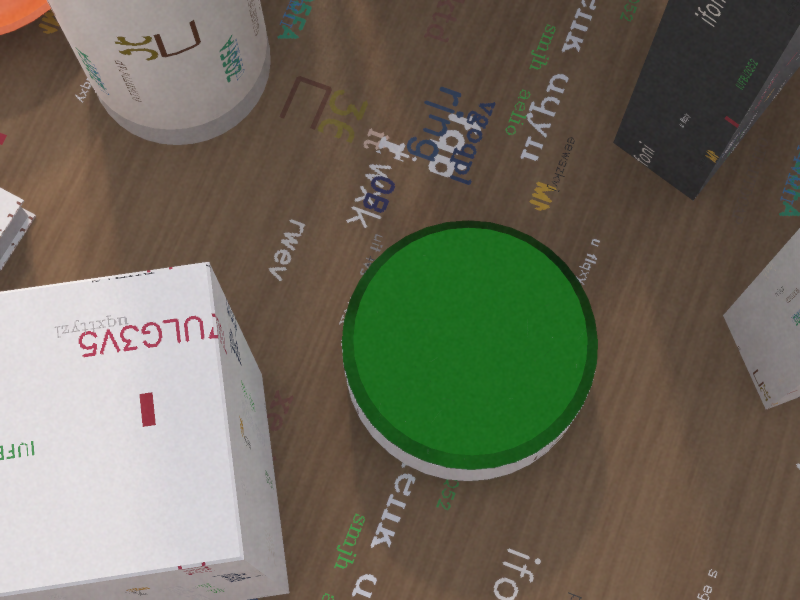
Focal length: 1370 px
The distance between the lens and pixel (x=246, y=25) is 45.9 cm.
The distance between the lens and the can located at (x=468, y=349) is 44.9 cm.
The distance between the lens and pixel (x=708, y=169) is 47.0 cm.
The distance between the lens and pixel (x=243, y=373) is 40.7 cm.
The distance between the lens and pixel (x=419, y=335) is 45.1 cm.
